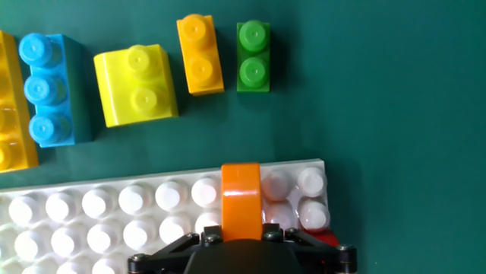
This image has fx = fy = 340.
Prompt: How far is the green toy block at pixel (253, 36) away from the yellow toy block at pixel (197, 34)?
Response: That's roughly 51 millimeters.

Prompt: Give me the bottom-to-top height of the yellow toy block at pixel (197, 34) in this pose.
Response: It stands 58 millimeters high.

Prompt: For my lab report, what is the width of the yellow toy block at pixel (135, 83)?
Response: 64 millimeters or so.

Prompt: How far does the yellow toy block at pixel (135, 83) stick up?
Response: It stands 59 millimeters high.

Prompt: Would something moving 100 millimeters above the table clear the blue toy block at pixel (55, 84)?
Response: yes

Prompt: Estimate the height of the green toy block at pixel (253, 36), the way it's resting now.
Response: It stands 39 millimeters high.

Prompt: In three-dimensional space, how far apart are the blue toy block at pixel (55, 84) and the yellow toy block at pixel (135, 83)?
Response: 63 millimeters

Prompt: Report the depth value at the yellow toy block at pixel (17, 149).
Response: The camera is 315 millimeters from the yellow toy block at pixel (17, 149).

